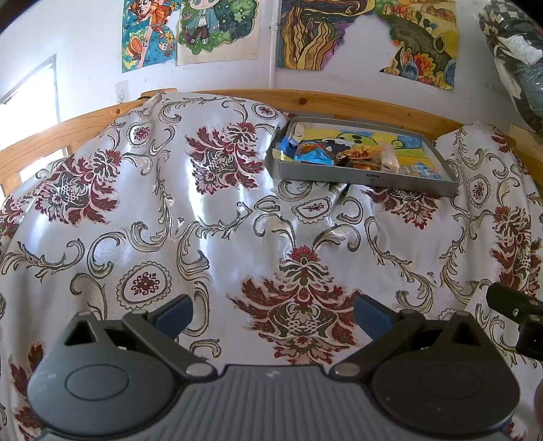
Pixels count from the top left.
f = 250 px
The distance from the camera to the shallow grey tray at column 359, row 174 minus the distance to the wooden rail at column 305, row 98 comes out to -16.1 cm.
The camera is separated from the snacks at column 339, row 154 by 46.3 cm.
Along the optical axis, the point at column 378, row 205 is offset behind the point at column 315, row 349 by 17.9 cm.
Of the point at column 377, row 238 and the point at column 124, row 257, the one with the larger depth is the point at column 377, row 238.
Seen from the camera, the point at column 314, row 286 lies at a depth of 31.4 cm.
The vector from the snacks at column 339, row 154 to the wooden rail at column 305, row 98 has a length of 23.2 cm.
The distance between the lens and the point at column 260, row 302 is 29.0 cm.
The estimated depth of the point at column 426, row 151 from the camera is 53.0 cm.
